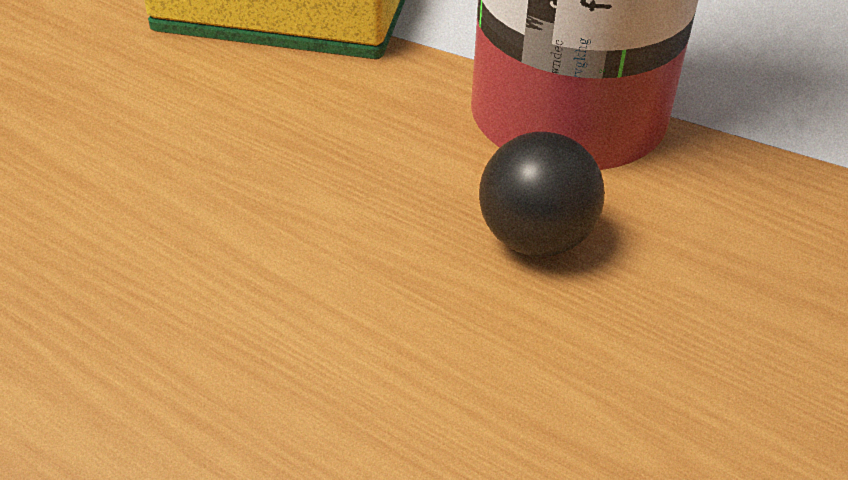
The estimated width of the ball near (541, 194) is 4cm.
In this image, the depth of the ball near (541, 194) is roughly 30cm.
